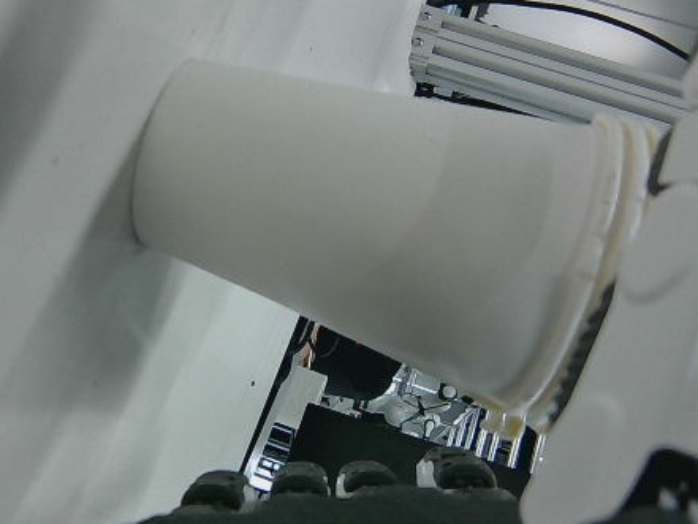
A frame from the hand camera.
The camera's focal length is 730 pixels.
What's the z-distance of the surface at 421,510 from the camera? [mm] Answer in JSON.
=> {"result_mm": 92}
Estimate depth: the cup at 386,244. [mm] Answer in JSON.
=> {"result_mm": 159}
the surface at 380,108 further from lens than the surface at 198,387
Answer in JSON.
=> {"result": false}
